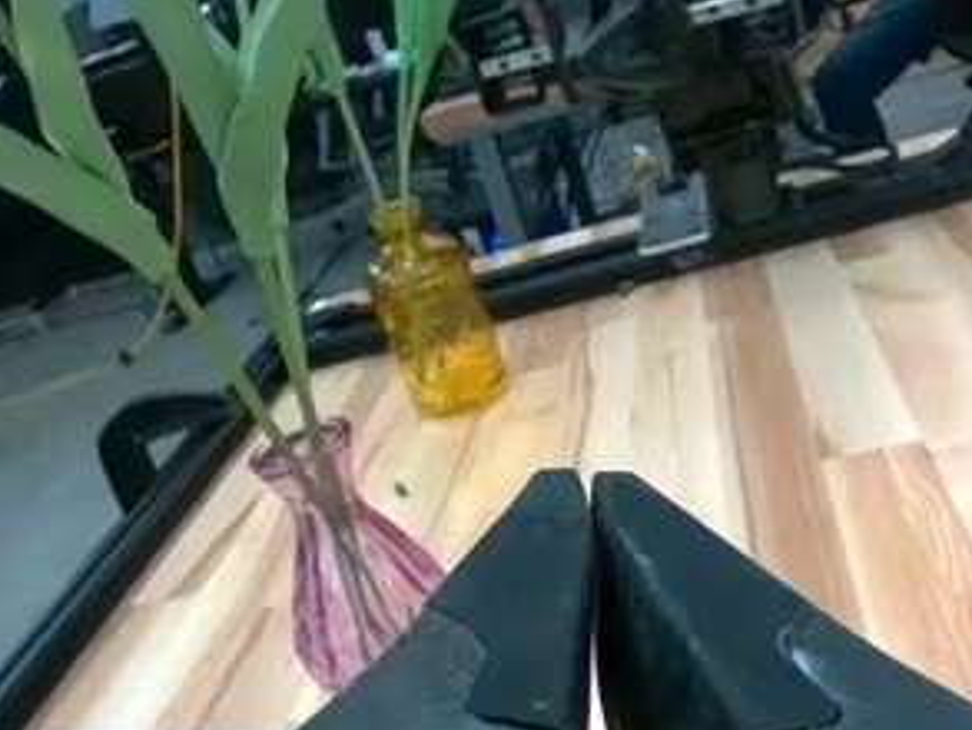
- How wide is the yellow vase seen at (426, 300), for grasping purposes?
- About 5.9 cm.
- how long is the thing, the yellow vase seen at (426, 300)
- About 13.0 cm.
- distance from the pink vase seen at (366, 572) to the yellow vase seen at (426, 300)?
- About 27.9 cm.
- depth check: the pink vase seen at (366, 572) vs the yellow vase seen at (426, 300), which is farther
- The yellow vase.
